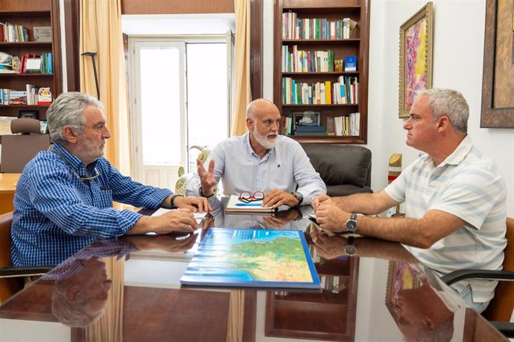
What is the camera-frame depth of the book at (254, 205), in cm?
180.7
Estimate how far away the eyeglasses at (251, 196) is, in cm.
205.4
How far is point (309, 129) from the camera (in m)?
4.762
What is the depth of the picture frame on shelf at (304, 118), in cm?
482.8
